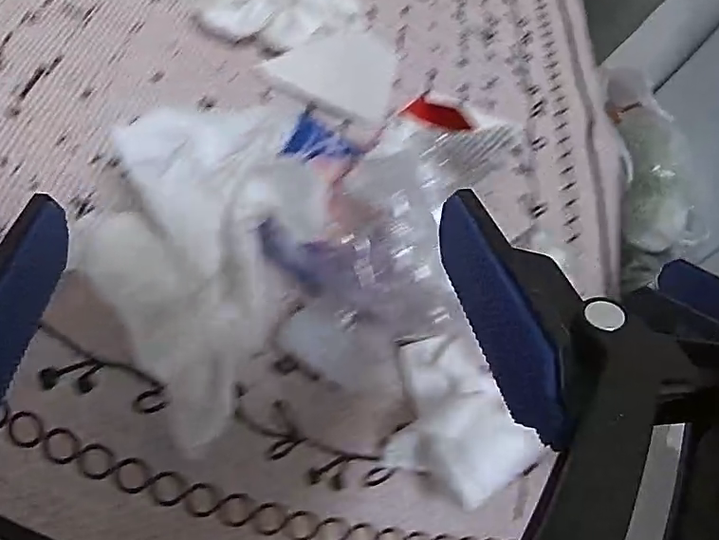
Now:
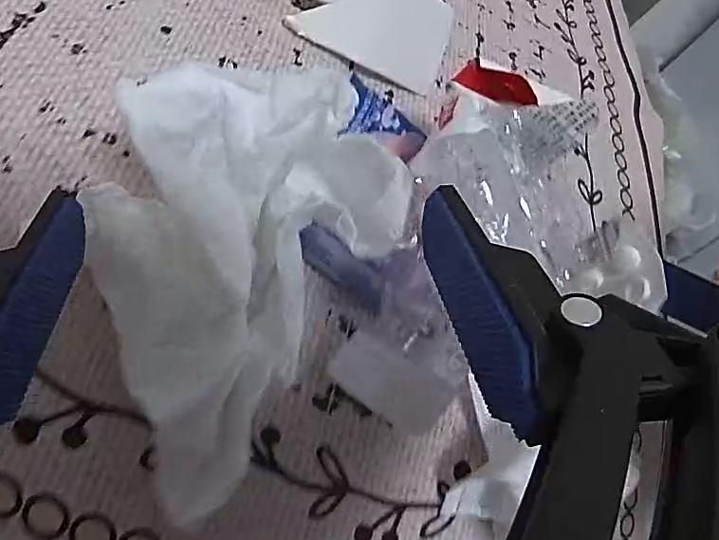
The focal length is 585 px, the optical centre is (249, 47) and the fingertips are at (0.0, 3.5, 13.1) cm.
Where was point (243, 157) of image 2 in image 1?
[213, 175]
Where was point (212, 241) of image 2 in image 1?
[187, 238]
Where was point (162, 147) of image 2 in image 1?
[147, 168]
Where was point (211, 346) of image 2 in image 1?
[188, 322]
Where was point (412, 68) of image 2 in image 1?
[362, 104]
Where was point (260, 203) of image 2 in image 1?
[224, 207]
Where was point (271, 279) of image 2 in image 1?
[236, 269]
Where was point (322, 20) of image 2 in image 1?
[284, 67]
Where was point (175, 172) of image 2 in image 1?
[157, 186]
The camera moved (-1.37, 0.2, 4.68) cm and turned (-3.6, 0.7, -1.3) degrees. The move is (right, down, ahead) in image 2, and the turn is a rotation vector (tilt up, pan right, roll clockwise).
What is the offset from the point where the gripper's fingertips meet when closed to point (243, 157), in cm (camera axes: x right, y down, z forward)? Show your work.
Same point in image 1: (213, 175)
Lens distortion: small
With the camera's turn undone = (213, 175) rotated by (3.6, -0.7, 1.3) degrees = (204, 136)
Disparity in x = 204 − 243 = -39 px
Pixels from centre = 204 − 249 = -45 px
Depth = (focal length × move right − pixels from centre × move ahead) / disparity = (585 × (-1.37) − (-45) × 4.68) / (-39) = (-801.45 − (-210.6)) / (-39) = -590.85 / (-39) = 15.2 cm
Right of the camera = (x − centre x) × depth / focal length = (243 − 249) × 15.2 / 585 = -0.2 cm
Down from the camera = (y − centre y) × depth / focal length = (157 − 47) × 15.2 / 585 = 2.9 cm
From the fingertips = (right, down, depth) − fingertips = (-0.2, 2.9, 15.2) − (0.0, 3.5, 13.1) = (-0.2, -0.6, 2.1) cm
Between the fingers? no
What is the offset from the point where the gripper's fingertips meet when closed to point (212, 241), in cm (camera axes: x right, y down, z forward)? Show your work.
Same point in image 1: (187, 238)
Lens distortion: small
With the camera's turn undone = (187, 238) rotated by (3.6, -0.7, 1.3) degrees = (177, 197)
Disparity in y = 197 − 241 = -44 px
Pixels from centre = 197 − 47 = 150 px
Depth = (focal length × move down − pixels from centre × move ahead) / disparity = (585 × 0.2 − 150 × 4.68) / (-44) = (117 − 702) / (-44) = -585 / (-44) = 13.3 cm
Right of the camera ≈ -0.9 cm
Down from the camera ≈ 4.6 cm
From the fingertips = (right, down, depth) − fingertips = (-0.9, 4.6, 13.3) − (0.0, 3.5, 13.1) = (-0.9, 1.1, 0.2) cm
Between the fingers? maybe
